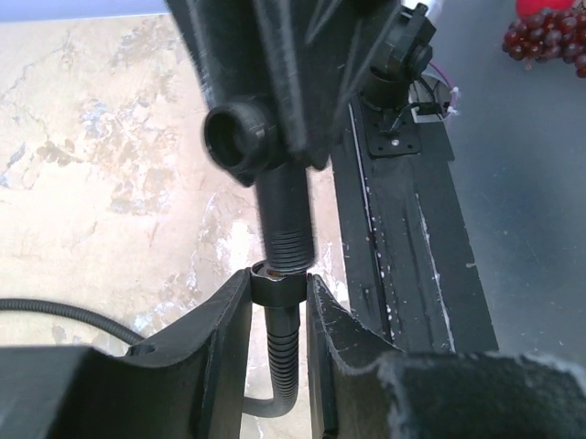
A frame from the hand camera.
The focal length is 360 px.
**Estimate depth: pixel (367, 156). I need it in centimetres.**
48.4 cm

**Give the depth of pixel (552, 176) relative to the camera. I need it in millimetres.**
461 mm

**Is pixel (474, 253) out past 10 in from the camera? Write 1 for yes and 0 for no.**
1

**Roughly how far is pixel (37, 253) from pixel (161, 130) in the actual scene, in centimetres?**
22.6 cm

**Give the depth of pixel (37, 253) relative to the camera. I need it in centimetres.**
43.7 cm

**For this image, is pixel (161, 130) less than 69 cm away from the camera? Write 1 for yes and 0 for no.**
1

